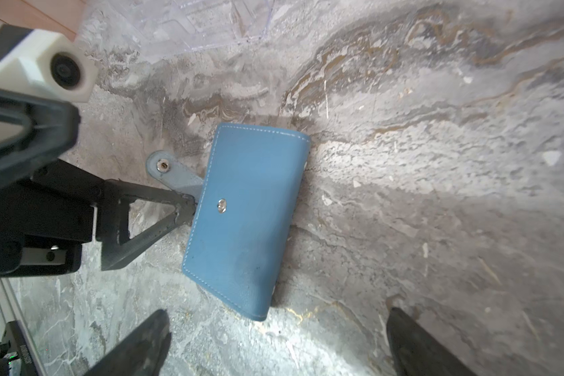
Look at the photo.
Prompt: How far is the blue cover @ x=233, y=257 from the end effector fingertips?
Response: about 5.1 centimeters

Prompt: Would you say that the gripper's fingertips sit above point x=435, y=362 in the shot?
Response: yes

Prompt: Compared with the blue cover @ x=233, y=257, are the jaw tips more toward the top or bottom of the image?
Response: bottom

